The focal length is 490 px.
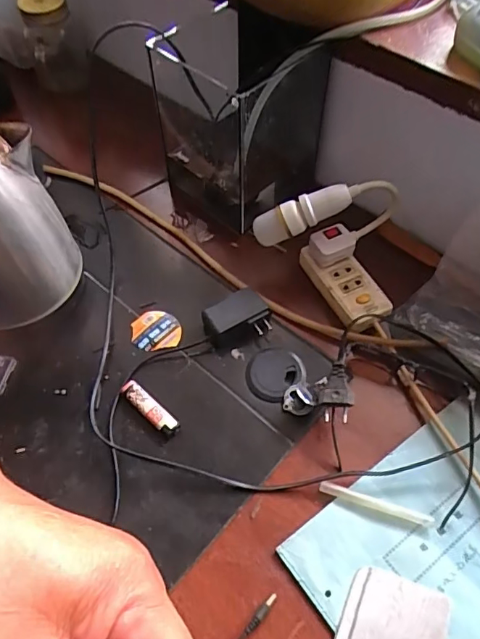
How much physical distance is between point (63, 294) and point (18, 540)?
422mm

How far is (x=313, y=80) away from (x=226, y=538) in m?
0.487

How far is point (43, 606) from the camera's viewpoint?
0.548ft

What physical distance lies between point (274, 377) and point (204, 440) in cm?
9.9

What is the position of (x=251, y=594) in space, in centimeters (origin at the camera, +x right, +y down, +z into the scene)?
(1.0, 23.9, 42.7)

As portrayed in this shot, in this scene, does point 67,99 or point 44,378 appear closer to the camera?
point 44,378

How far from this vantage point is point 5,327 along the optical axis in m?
0.550

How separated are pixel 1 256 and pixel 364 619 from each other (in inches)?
18.58

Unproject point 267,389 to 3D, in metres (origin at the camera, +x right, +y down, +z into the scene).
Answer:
(0.030, 0.075, 0.527)

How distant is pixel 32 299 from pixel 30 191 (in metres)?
0.118

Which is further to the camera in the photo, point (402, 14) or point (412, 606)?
point (402, 14)

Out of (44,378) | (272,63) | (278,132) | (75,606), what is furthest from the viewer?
(278,132)

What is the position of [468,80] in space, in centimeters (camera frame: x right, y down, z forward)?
(22.5, -23.6, 48.4)

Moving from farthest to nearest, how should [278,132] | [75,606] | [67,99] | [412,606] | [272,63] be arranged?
[67,99]
[278,132]
[272,63]
[412,606]
[75,606]

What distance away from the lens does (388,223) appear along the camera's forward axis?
0.639 m

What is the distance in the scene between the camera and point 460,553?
435 mm

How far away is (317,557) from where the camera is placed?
1.433 ft

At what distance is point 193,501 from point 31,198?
0.335 m

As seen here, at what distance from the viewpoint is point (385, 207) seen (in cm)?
55.6

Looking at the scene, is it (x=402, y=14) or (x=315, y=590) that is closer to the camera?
(x=315, y=590)

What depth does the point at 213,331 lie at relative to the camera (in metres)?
0.543

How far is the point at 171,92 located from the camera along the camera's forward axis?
69.4 centimetres

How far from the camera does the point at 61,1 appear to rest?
0.784 metres
